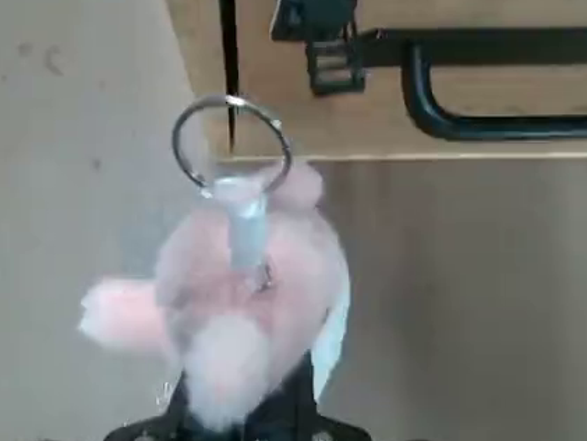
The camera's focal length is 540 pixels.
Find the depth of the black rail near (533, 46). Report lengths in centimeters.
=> 18.8 cm
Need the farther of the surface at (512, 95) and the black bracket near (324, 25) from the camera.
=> the surface at (512, 95)
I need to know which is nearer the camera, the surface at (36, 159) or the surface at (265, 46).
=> the surface at (265, 46)
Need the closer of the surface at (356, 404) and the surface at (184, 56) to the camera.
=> the surface at (184, 56)
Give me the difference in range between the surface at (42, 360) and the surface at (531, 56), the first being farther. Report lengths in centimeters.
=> 21.2 cm
